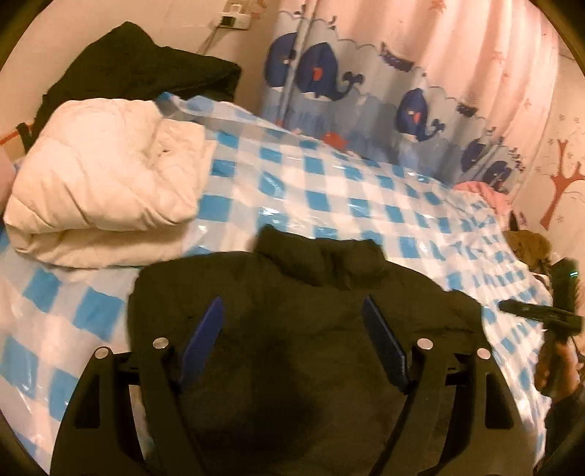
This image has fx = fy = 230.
Pick the nearer of the surface at (382, 188) and the surface at (200, 290).
The surface at (200, 290), by the look of it.
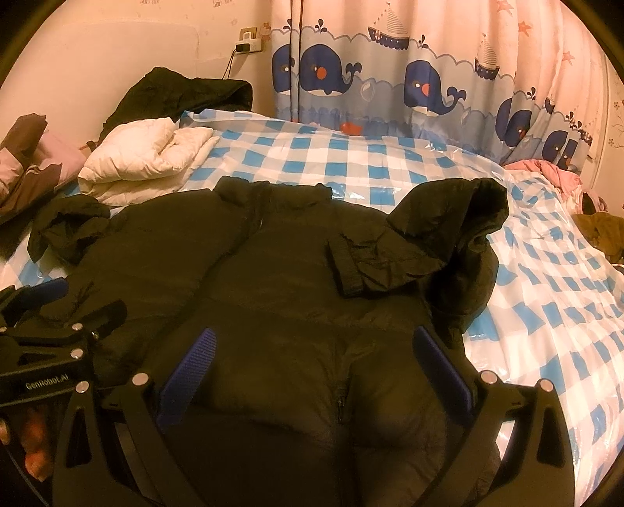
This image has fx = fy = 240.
Pick the nearer of the surface at (320, 194) and the surface at (344, 341).
The surface at (344, 341), by the look of it.
